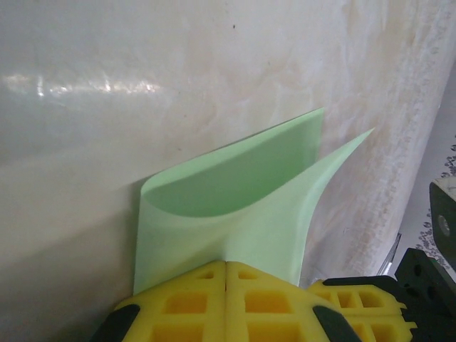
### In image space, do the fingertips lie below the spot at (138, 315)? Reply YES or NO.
NO

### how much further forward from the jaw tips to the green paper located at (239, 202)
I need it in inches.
0.3 in

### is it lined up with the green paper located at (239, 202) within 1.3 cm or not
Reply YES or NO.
NO

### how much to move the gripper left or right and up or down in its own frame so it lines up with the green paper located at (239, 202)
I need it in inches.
0.2 in to the right and 0.9 in up

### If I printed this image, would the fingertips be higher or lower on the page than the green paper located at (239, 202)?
lower

